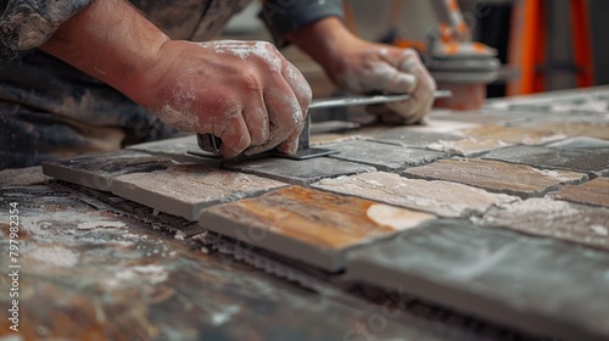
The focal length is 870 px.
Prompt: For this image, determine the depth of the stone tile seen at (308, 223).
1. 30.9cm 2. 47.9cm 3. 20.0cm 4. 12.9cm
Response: 2

